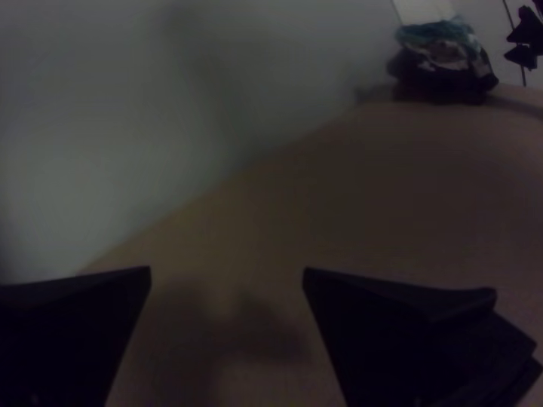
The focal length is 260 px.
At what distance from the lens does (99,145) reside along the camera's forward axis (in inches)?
20.65

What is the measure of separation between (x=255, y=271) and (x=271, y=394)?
131 millimetres

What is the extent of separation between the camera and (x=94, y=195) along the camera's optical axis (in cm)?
55.2

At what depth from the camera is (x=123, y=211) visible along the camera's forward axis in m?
0.60

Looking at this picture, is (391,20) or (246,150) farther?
(391,20)

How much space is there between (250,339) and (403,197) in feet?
0.72

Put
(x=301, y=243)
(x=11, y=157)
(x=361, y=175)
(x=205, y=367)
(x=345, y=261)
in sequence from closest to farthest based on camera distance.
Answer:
(x=205, y=367) → (x=345, y=261) → (x=301, y=243) → (x=361, y=175) → (x=11, y=157)

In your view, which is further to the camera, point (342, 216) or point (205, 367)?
point (342, 216)

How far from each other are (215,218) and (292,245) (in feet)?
0.50

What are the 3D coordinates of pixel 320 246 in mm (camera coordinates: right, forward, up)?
(50, 257, -42)

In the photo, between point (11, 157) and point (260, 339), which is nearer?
point (260, 339)

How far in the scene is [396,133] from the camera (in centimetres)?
41.4

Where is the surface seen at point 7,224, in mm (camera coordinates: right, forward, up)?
(-710, 432, -57)

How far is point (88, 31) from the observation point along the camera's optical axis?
41.7cm

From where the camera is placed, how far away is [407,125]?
0.43 meters

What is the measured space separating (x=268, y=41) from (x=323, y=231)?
24.73 inches

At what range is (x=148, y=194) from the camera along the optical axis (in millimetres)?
625

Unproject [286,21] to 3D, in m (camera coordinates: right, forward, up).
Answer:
(0.070, 0.656, 0.554)

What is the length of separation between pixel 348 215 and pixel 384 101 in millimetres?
466

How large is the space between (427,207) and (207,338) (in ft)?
0.83

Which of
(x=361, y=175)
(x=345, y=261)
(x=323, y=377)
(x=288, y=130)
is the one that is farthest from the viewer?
(x=288, y=130)

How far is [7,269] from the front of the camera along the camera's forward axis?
17.65 inches

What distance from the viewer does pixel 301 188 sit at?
0.37 meters
